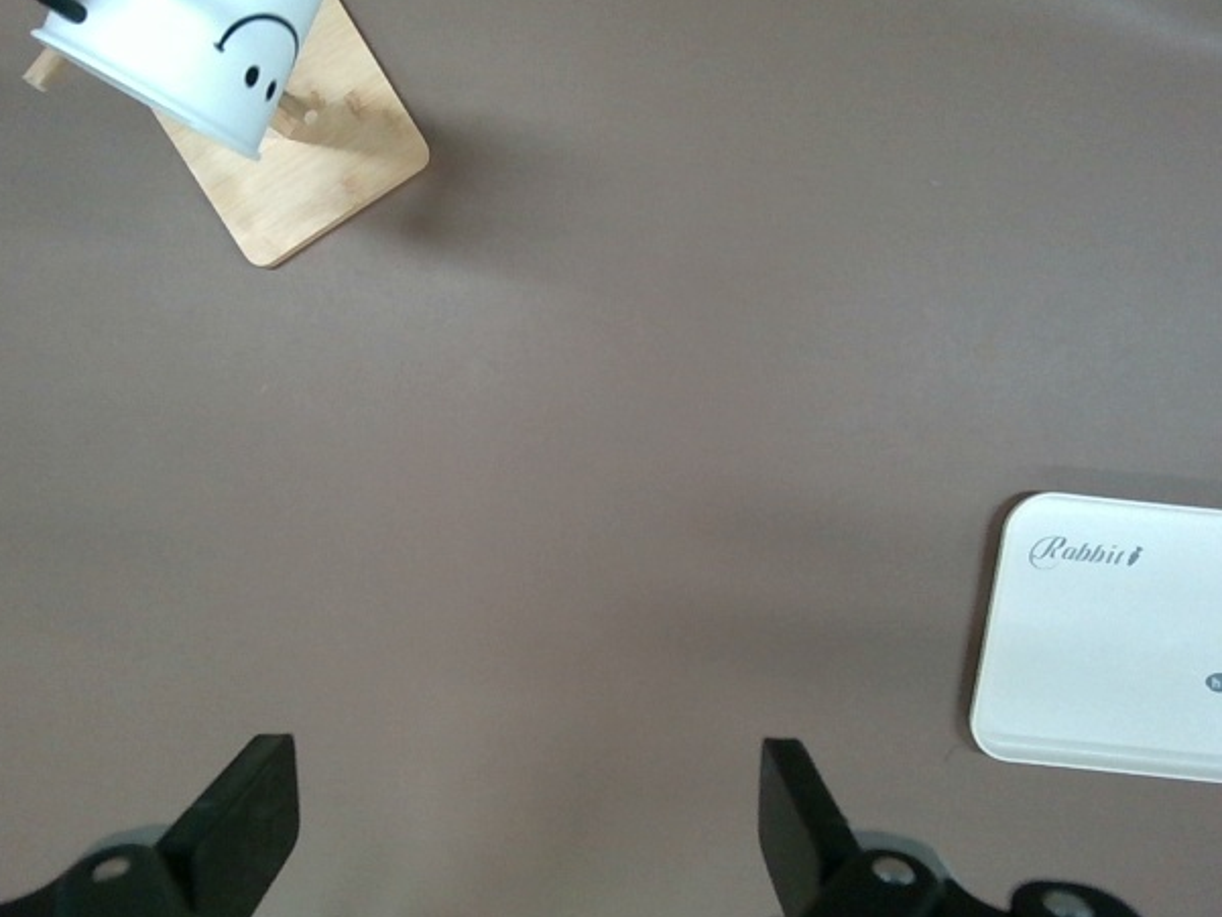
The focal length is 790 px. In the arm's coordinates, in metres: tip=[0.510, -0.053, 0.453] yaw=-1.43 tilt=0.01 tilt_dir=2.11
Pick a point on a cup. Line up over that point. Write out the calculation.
Cup: pixel (208, 55)
Where the gripper would land: (573, 507)
Gap right in the image ≈ -0.139 m
Gap up in the image ≈ 0.225 m
Image right, in the arm's axes = (cos(yaw), sin(yaw)) = (cos(-1.43), sin(-1.43)) = (0.140, -0.990)
Image up, in the arm's axes = (-sin(yaw), cos(yaw)) = (0.990, 0.140)
Move = gap right × image right + gap up × image up = -0.139 × (0.140, -0.990) + 0.225 × (0.990, 0.140) = (0.203, 0.169) m
Target = tip + move = (0.510, -0.053) + (0.203, 0.169) = (0.713, 0.116) m
Length of the move = √(0.203² + 0.169²) = 0.264 m
Lined up before the move (within 0.02 m)? 0.264 ≥ 0.02, so no
